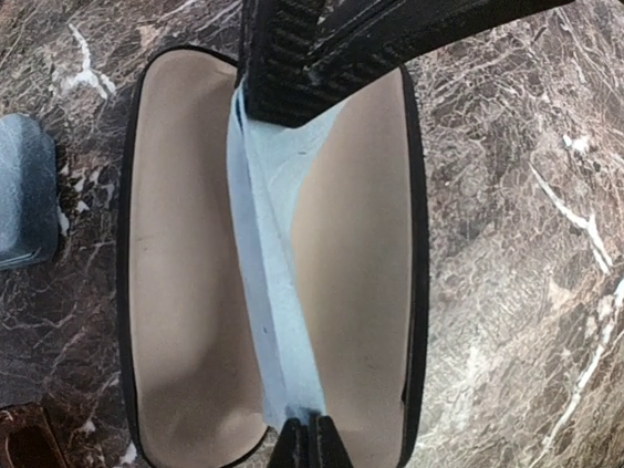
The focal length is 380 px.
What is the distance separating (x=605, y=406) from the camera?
0.483 feet

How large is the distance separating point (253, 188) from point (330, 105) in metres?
0.027

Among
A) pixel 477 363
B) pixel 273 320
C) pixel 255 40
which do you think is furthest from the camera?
pixel 477 363

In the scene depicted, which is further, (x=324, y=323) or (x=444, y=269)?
(x=444, y=269)

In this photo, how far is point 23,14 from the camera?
6.83 inches

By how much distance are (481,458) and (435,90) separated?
0.176 metres

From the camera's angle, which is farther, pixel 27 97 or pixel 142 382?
pixel 27 97

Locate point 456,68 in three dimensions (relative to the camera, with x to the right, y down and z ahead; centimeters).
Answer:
(7.1, -8.1, 16.6)

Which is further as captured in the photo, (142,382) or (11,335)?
(11,335)

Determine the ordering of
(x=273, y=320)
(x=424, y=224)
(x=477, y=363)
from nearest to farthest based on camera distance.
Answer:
1. (x=273, y=320)
2. (x=424, y=224)
3. (x=477, y=363)

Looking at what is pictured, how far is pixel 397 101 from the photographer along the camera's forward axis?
0.113 meters

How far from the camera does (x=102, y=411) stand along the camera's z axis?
0.149 metres

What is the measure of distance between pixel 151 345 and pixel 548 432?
0.605 ft

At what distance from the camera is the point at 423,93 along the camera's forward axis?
16.4 cm

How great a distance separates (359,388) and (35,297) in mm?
161

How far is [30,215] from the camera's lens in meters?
0.133

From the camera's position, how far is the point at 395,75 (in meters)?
0.114

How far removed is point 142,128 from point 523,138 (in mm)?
167

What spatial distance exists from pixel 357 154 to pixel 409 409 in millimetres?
80

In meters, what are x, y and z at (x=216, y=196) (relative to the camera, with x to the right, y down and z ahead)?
(-0.034, -0.013, 0.131)

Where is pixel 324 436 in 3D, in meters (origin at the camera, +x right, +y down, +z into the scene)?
(0.003, 0.046, 0.079)

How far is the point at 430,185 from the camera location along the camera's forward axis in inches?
6.29

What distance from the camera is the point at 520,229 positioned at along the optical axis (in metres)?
0.157
